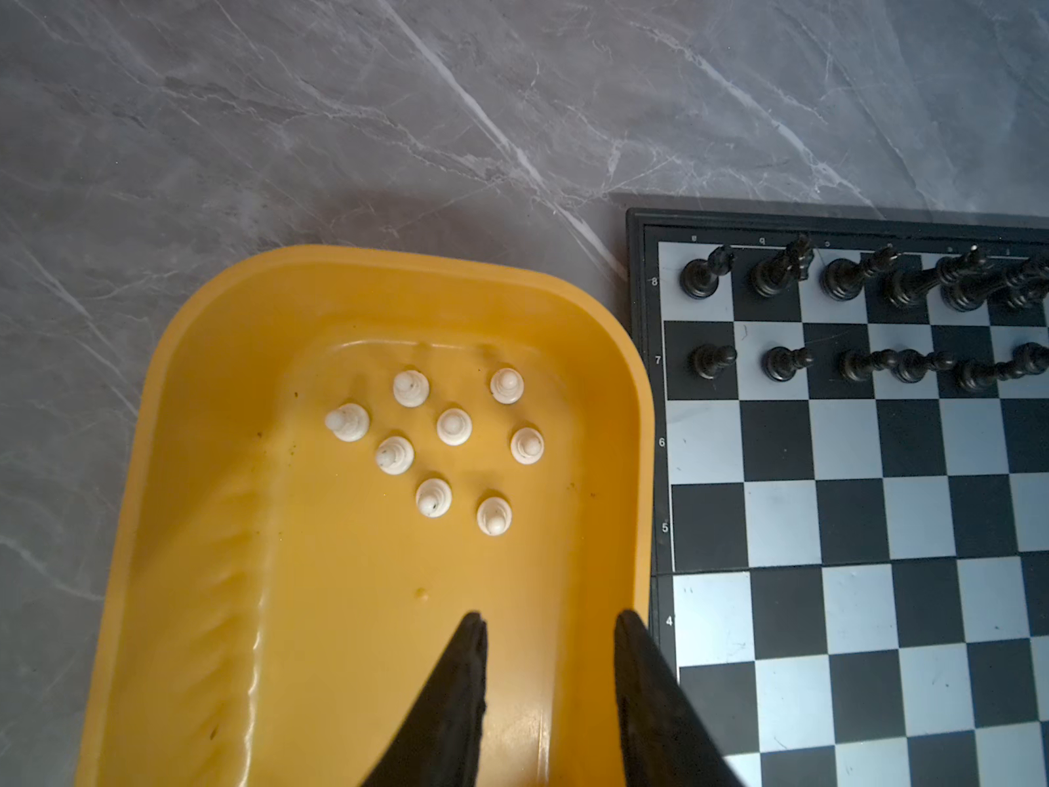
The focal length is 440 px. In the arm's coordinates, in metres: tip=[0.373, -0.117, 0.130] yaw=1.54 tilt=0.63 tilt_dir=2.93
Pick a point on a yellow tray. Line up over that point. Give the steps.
Yellow tray: pixel (289, 591)
Spot straight below the gripper: (516, 543)
Gap right in the image ≈ -0.097 m
Gap up in the image ≈ -0.016 m
Image right, in the arm's axes = (cos(yaw), sin(yaw)) = (cos(1.54), sin(1.54)) = (0.031, 1.000)
Image up, in the arm's axes = (-sin(yaw), cos(yaw)) = (-1.000, 0.031)
Move = gap right * image right + gap up * image up = -0.097 * (0.031, 1.000) + (-0.016) * (-1.000, 0.031) = (0.013, -0.097) m
Target = tip + move = (0.373, -0.117) + (0.013, -0.097) = (0.386, -0.214) m
Length of the move = sqrt(0.013^2 + (-0.097)^2) = 0.098 m
Lined up before the move (within 0.02 m)? 0.098 >= 0.02, so no
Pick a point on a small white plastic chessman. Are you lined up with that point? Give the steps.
Small white plastic chessman: pixel (394, 454)
Spot straight below the gripper: (516, 543)
Gap right in the image ≈ -0.054 m
Gap up in the image ≈ 0.038 m
Image right, in the arm's axes = (cos(yaw), sin(yaw)) = (cos(1.54), sin(1.54)) = (0.031, 1.000)
Image up, in the arm's axes = (-sin(yaw), cos(yaw)) = (-1.000, 0.031)
Move = gap right * image right + gap up * image up = -0.054 * (0.031, 1.000) + 0.038 * (-1.000, 0.031) = (-0.040, -0.053) m
Target = tip + move = (0.373, -0.117) + (-0.040, -0.053) = (0.333, -0.170) m
Length of the move = sqrt((-0.040)^2 + (-0.053)^2) = 0.066 m
Lined up (within 0.02 m)? 0.066 >= 0.02, so no
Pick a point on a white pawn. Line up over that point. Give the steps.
White pawn: pixel (346, 419)
Spot straight below the gripper: (516, 543)
Gap right in the image ≈ -0.076 m
Gap up in the image ≈ 0.053 m
Image right, in the arm's axes = (cos(yaw), sin(yaw)) = (cos(1.54), sin(1.54)) = (0.031, 1.000)
Image up, in the arm's axes = (-sin(yaw), cos(yaw)) = (-1.000, 0.031)
Move = gap right * image right + gap up * image up = -0.076 * (0.031, 1.000) + 0.053 * (-1.000, 0.031) = (-0.055, -0.074) m
Target = tip + move = (0.373, -0.117) + (-0.055, -0.074) = (0.318, -0.191) m
Length of the move = sqrt((-0.055)^2 + (-0.074)^2) = 0.092 m
Lined up before the move (within 0.02 m)? 0.092 >= 0.02, so no
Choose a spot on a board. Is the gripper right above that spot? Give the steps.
Board: pixel (923, 588)
Spot straight below the gripper: (516, 543)
Gap right in the image ≈ 0.192 m
Gap up in the image ≈ -0.021 m
Image right, in the arm's axes = (cos(yaw), sin(yaw)) = (cos(1.54), sin(1.54)) = (0.031, 1.000)
Image up, in the arm's axes = (-sin(yaw), cos(yaw)) = (-1.000, 0.031)
Move = gap right * image right + gap up * image up = 0.192 * (0.031, 1.000) + (-0.021) * (-1.000, 0.031) = (0.027, 0.191) m
Target = tip + move = (0.373, -0.117) + (0.027, 0.191) = (0.400, 0.074) m
Length of the move = sqrt(0.027^2 + 0.191^2) = 0.193 m
Lined up (within 0.02 m)? 0.193 >= 0.02, so no
